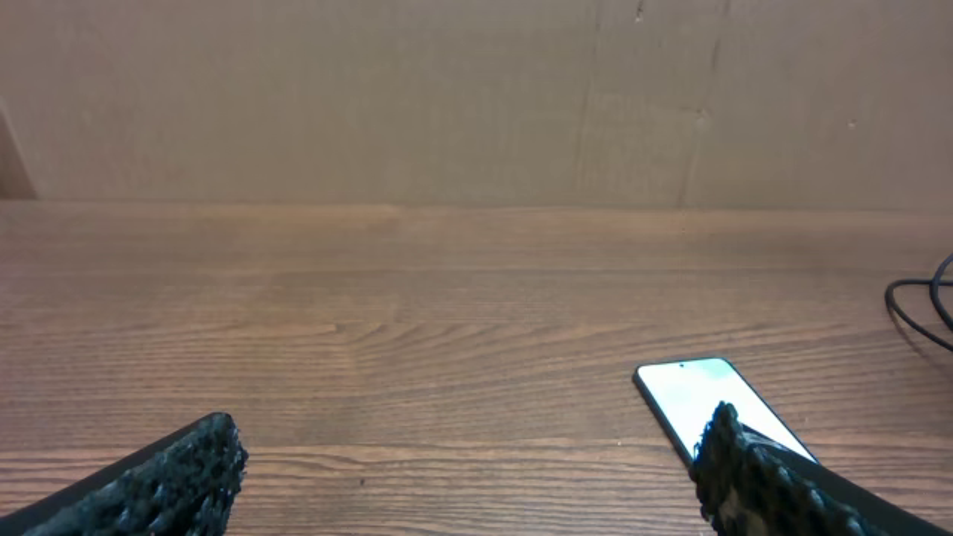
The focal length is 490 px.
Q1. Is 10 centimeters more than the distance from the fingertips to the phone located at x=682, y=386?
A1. no

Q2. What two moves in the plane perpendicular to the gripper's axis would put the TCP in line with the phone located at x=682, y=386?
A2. right: 14.4 centimeters / down: 15.1 centimeters

